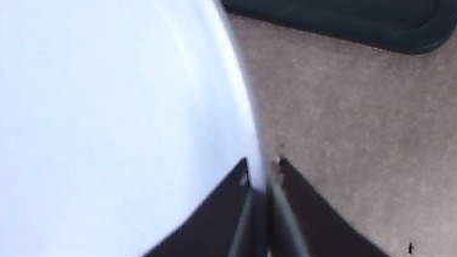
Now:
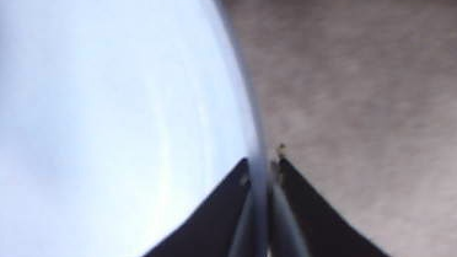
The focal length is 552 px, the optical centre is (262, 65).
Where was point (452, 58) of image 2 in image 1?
[312, 82]
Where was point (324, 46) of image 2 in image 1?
hidden
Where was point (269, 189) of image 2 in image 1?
on the gripper
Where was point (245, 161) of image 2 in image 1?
on the gripper
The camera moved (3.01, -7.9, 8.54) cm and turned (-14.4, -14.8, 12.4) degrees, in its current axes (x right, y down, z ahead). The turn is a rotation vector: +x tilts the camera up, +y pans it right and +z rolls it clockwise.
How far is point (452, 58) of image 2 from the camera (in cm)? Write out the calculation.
Same point in image 1: (312, 82)
Lens distortion: small
Without the rotation = (312, 82) rotated by (14.4, 14.8, -12.4) degrees = (453, -91)
Shift in y = -91 - 58 = -149 px
Pixels from centre = -91 - 65 = -156 px
Depth = (focal length · move down - pixels from centre · move ahead) / shift = (552 · (-7.9) - (-156) · 8.54) / (-149) = (-4360.8 - (-1332.24)) / (-149) = -3028.56 / (-149) = 20.3 cm
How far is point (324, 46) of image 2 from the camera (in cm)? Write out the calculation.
Same point in image 1: hidden, so can't triangulate
Depth ≈ 22.9 cm
